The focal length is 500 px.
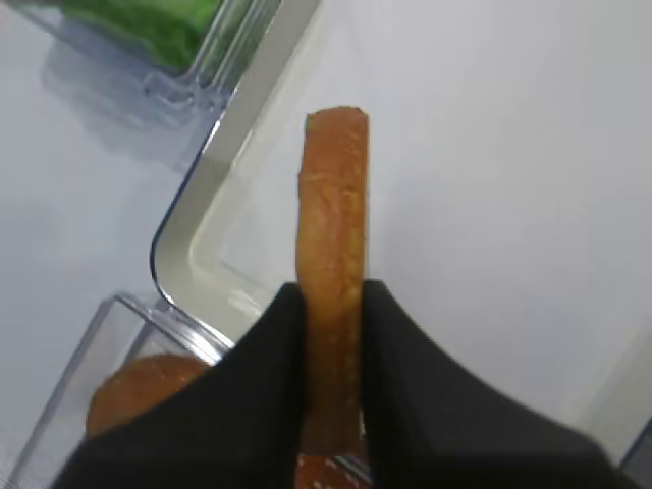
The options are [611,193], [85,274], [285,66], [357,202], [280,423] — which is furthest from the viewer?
[85,274]

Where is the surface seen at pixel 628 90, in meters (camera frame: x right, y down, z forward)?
(0.149, -0.065, 0.249)

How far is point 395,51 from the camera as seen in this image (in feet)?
0.881

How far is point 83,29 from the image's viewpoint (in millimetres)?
298

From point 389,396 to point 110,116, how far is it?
0.925ft

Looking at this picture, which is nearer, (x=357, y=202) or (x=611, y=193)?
(x=357, y=202)

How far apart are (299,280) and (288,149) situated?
18.1 cm

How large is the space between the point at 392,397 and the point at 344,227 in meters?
0.045

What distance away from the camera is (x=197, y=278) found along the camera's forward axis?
296mm

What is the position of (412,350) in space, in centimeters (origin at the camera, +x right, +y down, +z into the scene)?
(1.4, 2.2, 8.5)

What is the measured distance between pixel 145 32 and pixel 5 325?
219mm

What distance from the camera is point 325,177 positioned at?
0.369 feet

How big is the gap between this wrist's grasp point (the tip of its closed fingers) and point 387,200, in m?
0.161

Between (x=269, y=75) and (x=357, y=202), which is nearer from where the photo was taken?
(x=357, y=202)

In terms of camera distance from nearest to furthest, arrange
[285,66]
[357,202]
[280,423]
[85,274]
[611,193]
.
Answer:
[280,423] → [357,202] → [611,193] → [285,66] → [85,274]

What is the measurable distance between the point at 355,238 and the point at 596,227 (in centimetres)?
19.4

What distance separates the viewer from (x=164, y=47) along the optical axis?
232 millimetres

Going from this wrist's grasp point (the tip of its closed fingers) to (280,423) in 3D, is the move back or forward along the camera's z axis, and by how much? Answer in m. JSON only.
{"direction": "back", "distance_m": 0.052}

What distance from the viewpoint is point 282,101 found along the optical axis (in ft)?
0.924

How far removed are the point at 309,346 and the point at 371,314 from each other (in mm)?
19

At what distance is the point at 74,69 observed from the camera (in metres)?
0.304

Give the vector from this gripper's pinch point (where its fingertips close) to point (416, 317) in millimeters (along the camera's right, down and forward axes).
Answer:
(48, 25, 153)

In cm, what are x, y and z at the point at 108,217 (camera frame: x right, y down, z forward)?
(-13.4, -0.2, 30.7)

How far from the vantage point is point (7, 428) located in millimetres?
331

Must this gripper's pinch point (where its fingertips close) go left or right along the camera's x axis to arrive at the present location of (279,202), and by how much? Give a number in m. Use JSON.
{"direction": "left", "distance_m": 0.028}

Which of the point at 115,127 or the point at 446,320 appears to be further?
the point at 115,127

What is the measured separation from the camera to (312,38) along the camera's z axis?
0.276 meters
